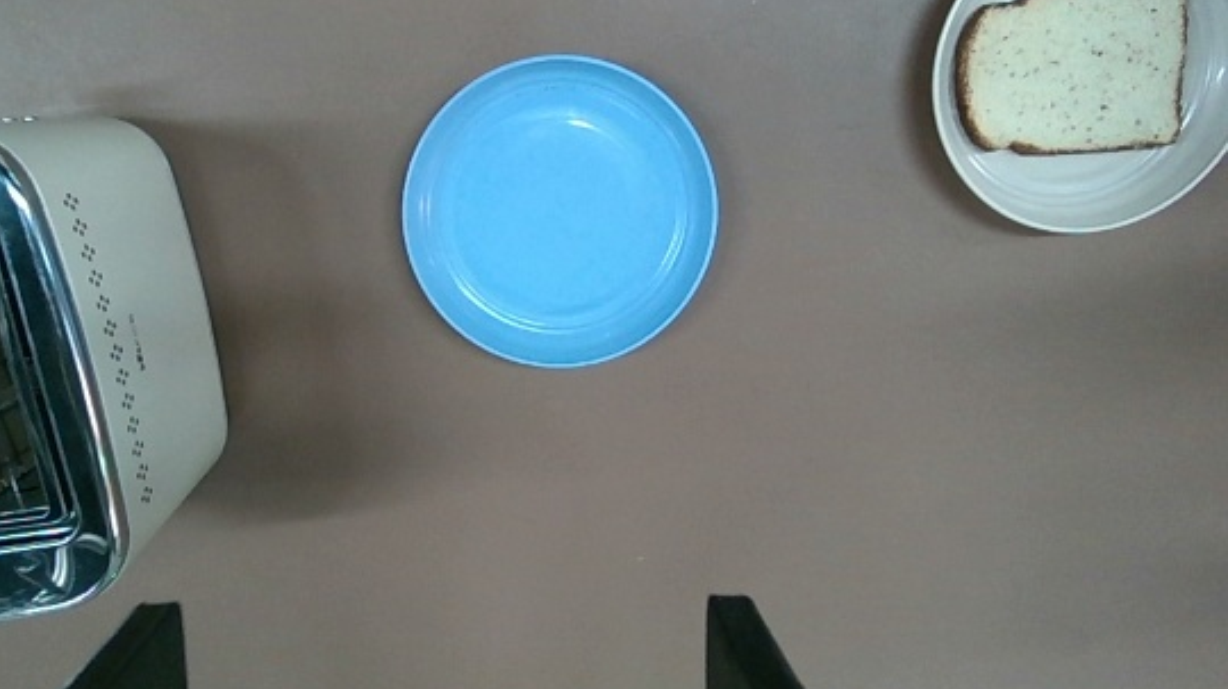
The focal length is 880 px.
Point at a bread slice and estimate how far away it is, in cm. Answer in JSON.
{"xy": [1063, 69], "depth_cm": 53.9}
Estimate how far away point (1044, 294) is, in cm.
58.9
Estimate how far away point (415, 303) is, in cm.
59.5
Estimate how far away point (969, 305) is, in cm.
59.1
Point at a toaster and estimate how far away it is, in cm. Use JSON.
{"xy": [23, 244], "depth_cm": 40.6}
